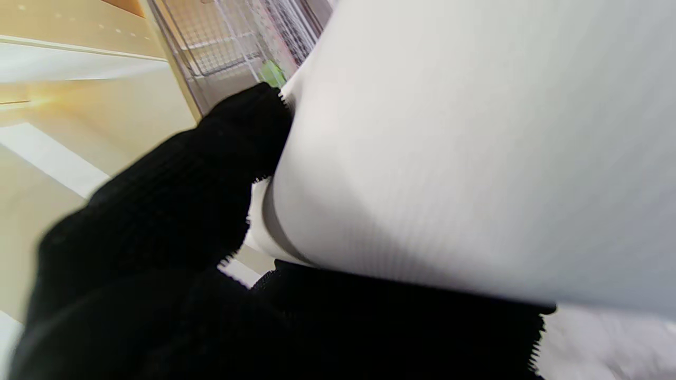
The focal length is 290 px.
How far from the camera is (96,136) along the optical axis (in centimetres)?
51.1

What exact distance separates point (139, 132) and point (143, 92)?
89mm

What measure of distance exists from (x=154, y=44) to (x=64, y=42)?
163 mm

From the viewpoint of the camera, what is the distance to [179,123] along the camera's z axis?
54.6 centimetres

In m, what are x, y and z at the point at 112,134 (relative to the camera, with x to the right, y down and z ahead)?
(-0.392, -0.111, 0.516)

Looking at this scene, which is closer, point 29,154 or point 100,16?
point 29,154

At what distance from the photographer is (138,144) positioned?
1.702ft

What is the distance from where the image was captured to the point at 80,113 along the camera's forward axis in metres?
0.52

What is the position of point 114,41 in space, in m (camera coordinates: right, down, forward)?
(-0.436, -0.314, 0.579)

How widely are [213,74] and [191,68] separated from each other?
4.5 centimetres

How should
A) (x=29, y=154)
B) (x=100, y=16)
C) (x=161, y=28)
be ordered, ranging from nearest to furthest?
(x=161, y=28) → (x=29, y=154) → (x=100, y=16)

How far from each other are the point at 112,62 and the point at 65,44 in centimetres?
9.8

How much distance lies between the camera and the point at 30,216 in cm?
45.4

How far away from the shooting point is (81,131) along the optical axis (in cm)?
50.9

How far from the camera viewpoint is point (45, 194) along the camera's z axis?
18.41 inches

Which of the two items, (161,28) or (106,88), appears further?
(106,88)

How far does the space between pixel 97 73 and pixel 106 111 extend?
87 millimetres

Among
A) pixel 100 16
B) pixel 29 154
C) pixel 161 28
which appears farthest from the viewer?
pixel 100 16

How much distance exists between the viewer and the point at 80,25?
57.9 centimetres

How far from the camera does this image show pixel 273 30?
1.409 ft

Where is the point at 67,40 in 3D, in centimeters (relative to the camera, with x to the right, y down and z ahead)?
(-51.8, -30.7, 55.9)

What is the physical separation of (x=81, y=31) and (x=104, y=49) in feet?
0.22
